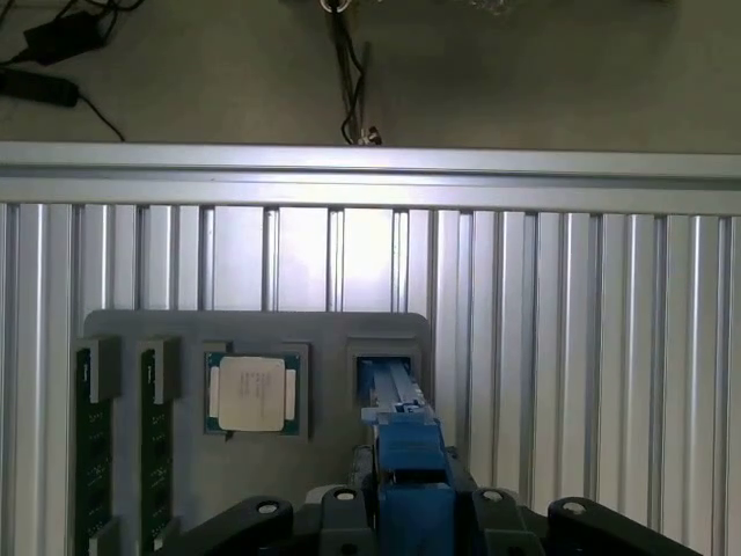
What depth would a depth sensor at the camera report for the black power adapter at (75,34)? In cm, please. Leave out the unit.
109.8
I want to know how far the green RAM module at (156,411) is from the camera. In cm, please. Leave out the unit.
26.1
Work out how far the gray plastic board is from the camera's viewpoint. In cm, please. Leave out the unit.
27.3
